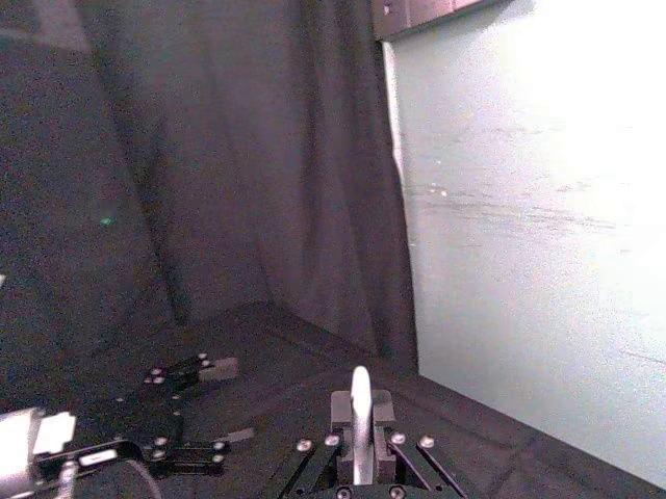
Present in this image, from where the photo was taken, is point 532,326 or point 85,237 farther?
point 532,326

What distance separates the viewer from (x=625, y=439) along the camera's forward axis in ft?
2.134

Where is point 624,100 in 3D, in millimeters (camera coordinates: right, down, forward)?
(384, -197, 534)

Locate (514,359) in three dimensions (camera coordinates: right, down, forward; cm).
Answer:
(34.4, 20.7, 77.1)

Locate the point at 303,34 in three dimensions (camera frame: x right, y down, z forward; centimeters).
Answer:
(-5.4, -40.1, 75.8)

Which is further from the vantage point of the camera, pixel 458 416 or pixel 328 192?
pixel 328 192

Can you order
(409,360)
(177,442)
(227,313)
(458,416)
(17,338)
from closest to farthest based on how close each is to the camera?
(177,442) < (458,416) < (17,338) < (227,313) < (409,360)

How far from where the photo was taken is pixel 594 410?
677 millimetres

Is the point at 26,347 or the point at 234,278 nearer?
the point at 26,347

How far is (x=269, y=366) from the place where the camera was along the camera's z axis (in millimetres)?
604

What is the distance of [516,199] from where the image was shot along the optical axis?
0.683m

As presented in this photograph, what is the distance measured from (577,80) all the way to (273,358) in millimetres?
595

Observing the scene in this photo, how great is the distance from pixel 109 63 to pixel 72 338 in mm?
458

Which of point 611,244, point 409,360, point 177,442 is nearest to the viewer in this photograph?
point 177,442

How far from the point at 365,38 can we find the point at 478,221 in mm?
404

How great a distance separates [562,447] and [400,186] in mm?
567

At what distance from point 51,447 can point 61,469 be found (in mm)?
18

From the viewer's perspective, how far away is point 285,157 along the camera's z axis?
0.806 meters

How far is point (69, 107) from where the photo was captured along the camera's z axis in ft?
2.043

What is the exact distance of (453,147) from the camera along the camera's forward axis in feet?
2.460

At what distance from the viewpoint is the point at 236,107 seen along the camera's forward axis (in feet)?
2.461

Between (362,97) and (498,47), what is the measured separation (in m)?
0.259

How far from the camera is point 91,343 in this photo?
711mm
